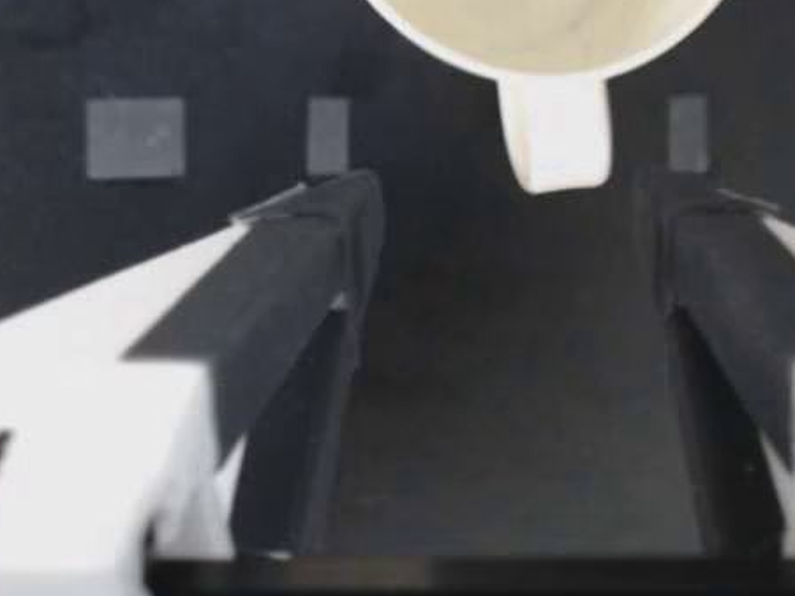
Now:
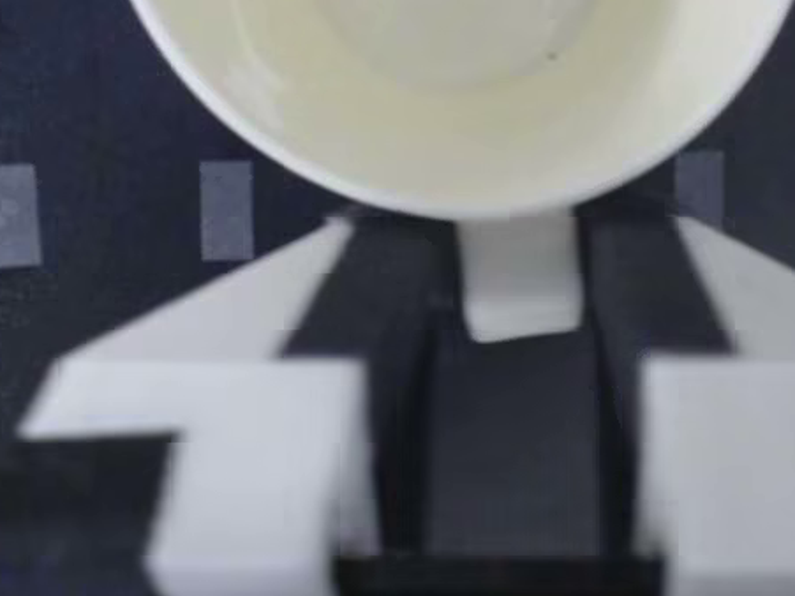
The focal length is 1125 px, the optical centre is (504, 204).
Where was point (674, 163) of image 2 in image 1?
[668, 109]
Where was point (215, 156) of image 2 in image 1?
[323, 93]
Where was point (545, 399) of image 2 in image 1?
[568, 291]
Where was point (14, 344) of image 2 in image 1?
[161, 237]
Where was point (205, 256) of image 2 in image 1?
[310, 171]
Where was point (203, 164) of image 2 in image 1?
[312, 100]
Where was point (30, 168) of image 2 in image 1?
[182, 100]
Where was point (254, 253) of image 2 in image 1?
[348, 169]
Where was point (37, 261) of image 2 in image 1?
[180, 173]
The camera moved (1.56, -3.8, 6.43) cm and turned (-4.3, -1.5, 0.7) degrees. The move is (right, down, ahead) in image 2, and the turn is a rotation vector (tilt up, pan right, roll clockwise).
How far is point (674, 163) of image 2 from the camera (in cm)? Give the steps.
In image 1: (668, 109)
Lens distortion: small
Without the rotation = (668, 109) rotated by (4.3, 1.5, -0.7) degrees = (698, 20)
Shift in y = 20 - 163 = -143 px
Pixels from centre = 20 - 204 = -184 px
Depth = (focal length * move down - pixels from centre * move ahead) / shift = (1125 * (-3.8) - (-184) * 6.43) / (-143) = (-4275 - (-1183.12)) / (-143) = -3091.88 / (-143) = 21.6 cm
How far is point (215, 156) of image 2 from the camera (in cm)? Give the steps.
In image 1: (323, 93)
Lens distortion: small
Without the rotation = (323, 93) rotated by (4.3, 1.5, -0.7) degrees = (350, 10)
Shift in y = 10 - 156 = -146 px
Pixels from centre = 10 - 204 = -194 px
Depth = (focal length * move down - pixels from centre * move ahead) / shift = (1125 * (-3.8) - (-194) * 6.43) / (-146) = (-4275 - (-1247.42)) / (-146) = -3027.58 / (-146) = 20.7 cm
